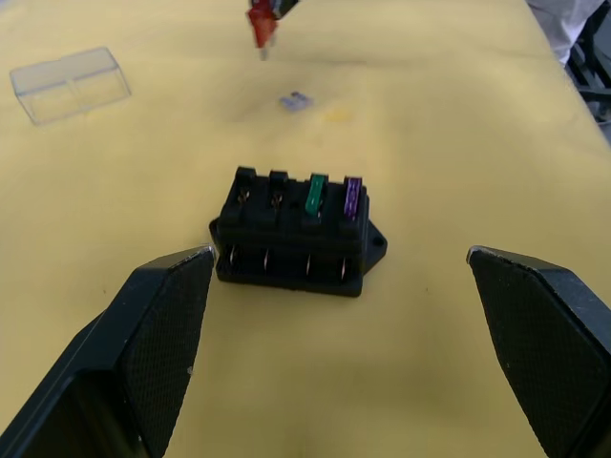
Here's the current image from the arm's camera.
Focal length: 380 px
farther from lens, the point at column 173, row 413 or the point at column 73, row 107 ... the point at column 73, row 107
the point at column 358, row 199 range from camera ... 144 mm
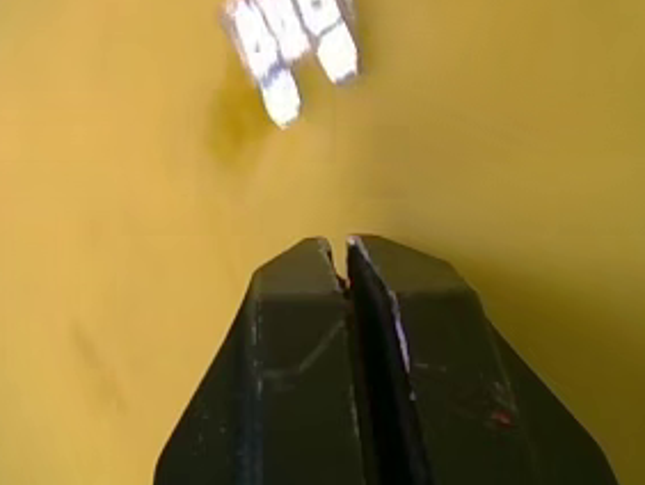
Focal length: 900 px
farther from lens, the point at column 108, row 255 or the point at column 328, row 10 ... the point at column 108, row 255
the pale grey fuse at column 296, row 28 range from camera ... 116 mm
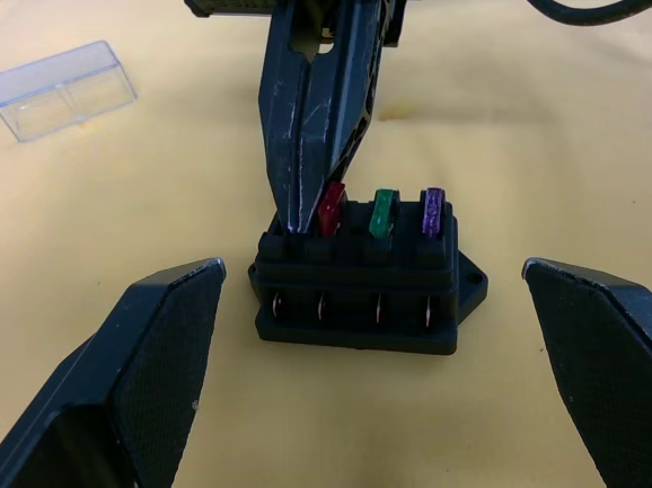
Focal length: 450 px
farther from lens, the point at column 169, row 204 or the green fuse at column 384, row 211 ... the point at column 169, row 204
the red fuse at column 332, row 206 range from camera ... 129 mm
